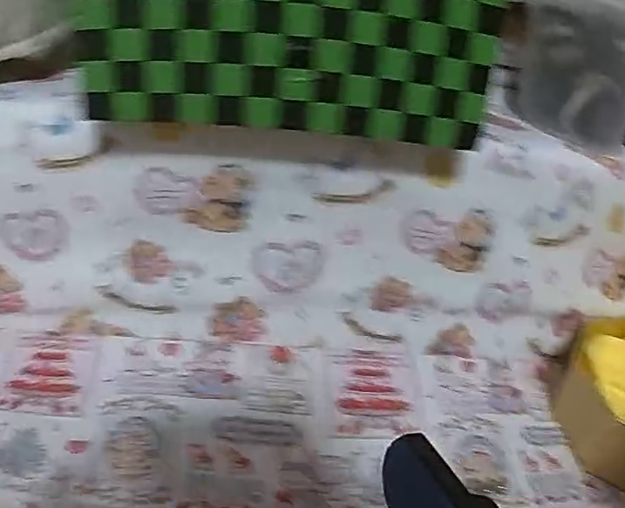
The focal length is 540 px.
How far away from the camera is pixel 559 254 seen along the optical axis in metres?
0.30

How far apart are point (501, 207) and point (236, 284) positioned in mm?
148

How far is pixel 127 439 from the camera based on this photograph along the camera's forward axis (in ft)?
0.74

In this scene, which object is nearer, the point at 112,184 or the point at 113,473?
the point at 113,473

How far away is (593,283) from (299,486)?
0.732 feet

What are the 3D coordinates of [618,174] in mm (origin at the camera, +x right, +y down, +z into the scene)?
(185, -47, 277)

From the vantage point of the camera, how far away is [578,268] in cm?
30.4

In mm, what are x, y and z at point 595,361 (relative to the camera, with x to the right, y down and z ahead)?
(173, 58, 283)

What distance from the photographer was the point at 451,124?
0.736ft

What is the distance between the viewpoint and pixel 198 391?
25.8 centimetres

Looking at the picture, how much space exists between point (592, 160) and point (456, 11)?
13.4 centimetres

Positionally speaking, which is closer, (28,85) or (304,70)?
(304,70)

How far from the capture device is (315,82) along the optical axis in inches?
8.14

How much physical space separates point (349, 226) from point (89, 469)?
0.17 m

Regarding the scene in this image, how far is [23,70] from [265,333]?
0.20 meters

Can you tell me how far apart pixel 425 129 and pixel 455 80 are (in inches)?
0.99

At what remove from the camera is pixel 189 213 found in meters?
0.25

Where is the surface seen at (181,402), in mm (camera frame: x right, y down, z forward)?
(-63, 73, 251)

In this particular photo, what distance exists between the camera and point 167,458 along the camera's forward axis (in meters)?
0.22

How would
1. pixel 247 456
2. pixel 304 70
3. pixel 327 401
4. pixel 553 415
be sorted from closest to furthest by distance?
pixel 304 70 < pixel 247 456 < pixel 327 401 < pixel 553 415

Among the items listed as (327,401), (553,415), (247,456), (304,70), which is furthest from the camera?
(553,415)

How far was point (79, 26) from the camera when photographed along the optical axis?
0.18 meters

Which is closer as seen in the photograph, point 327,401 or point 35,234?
point 35,234
